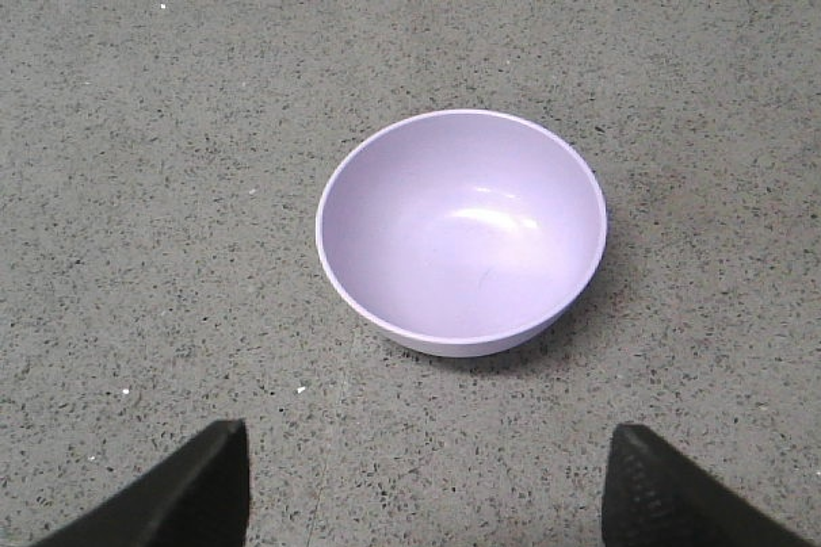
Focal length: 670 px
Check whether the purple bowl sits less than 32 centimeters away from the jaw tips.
yes
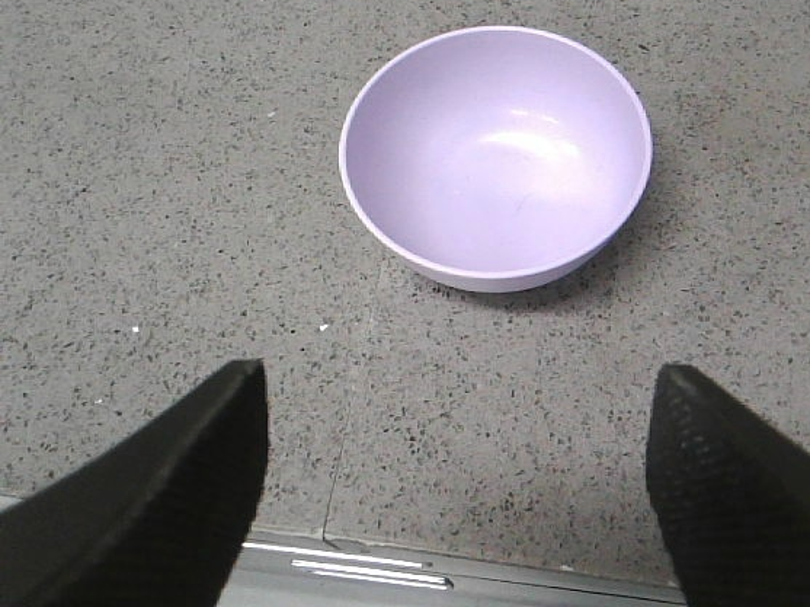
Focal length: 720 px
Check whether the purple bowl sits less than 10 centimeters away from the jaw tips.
no
